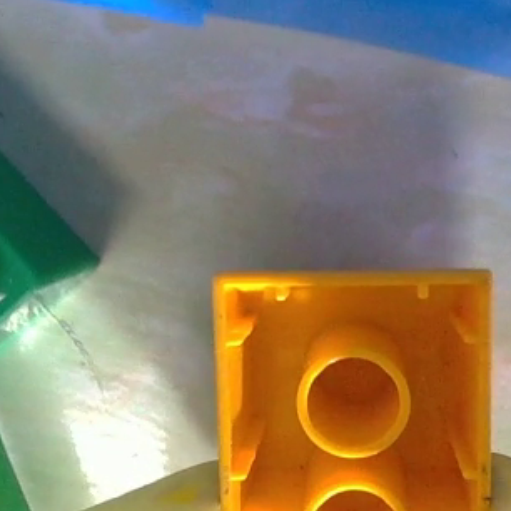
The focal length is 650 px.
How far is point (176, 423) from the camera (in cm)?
10.0
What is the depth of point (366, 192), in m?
0.095
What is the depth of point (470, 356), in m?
0.075
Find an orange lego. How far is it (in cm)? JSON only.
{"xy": [354, 374], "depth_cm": 7.9}
